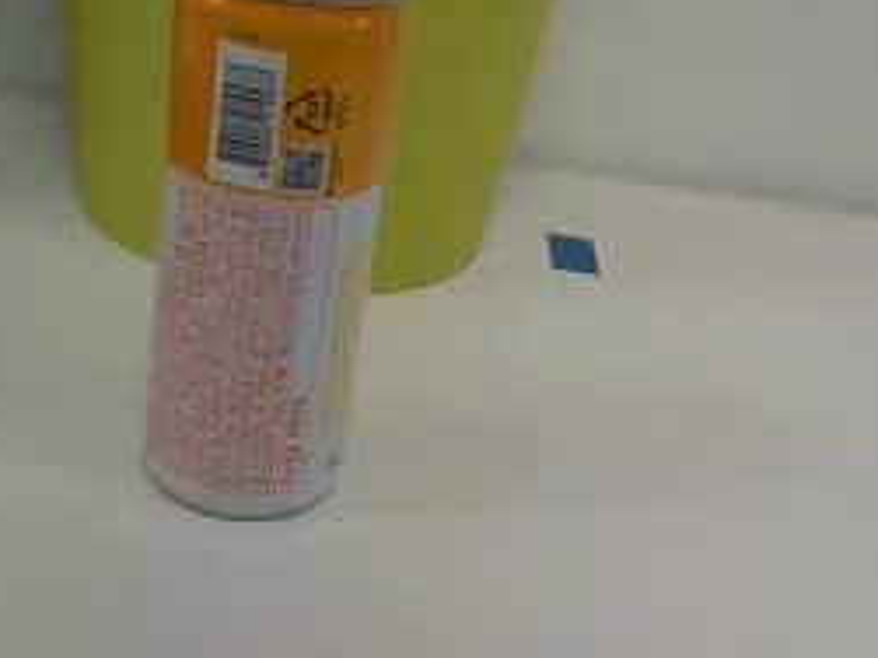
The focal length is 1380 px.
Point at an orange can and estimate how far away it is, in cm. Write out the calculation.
Position in the image: (285, 96)
Edges: (166, 222), (372, 237)
Span in the image = sqrt((372 - 166)**2 + (237 - 222)**2) = 207 px
Physical span ~ 4.8 cm
Depth = focal length * physical span / span in the image = 1380 * 4.8 / 207 = 32.0 cm
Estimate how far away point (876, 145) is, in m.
0.626
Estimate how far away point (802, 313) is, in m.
0.531
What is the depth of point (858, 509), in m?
0.405
